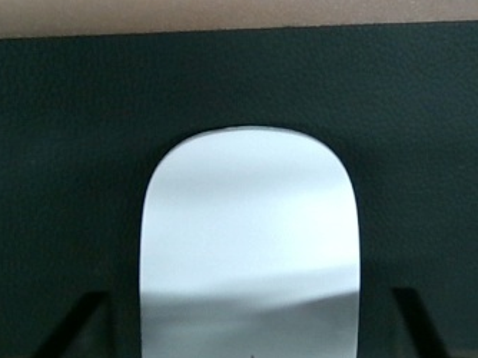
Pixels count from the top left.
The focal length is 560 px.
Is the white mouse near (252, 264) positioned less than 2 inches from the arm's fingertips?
yes
